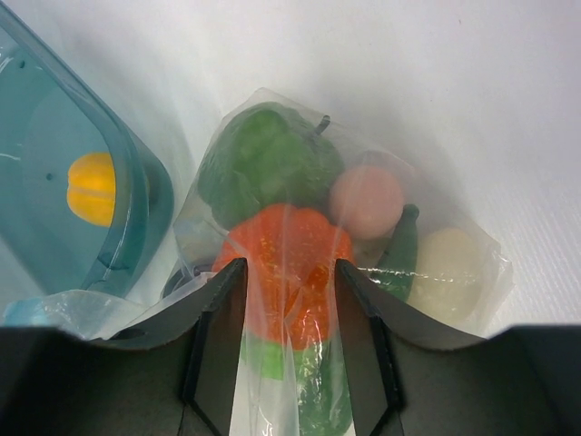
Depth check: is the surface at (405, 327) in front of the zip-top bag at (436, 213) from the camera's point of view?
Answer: yes
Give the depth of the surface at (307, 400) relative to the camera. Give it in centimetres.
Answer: around 18.1 cm
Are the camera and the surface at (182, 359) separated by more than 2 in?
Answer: yes
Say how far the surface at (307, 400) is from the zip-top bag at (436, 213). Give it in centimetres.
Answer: around 14.4 cm
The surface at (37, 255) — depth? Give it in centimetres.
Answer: around 36.7 cm
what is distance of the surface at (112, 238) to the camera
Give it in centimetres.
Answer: around 22.7 cm
